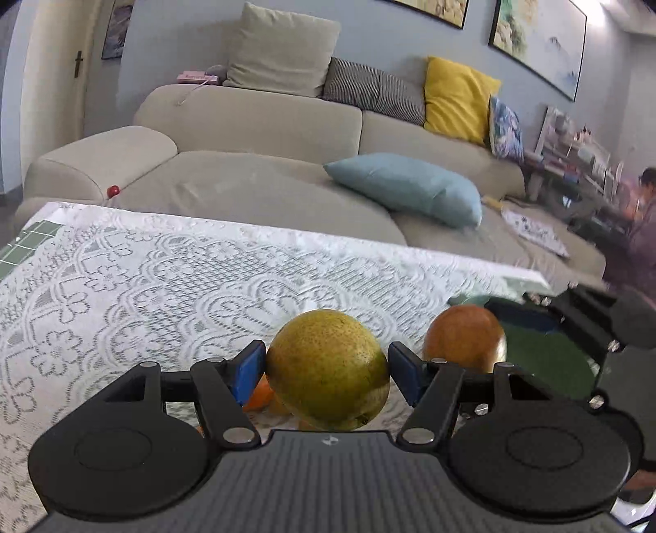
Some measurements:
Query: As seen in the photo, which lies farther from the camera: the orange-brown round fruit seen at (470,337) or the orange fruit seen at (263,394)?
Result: the orange fruit
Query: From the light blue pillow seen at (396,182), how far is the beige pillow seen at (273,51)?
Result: 33.6 inches
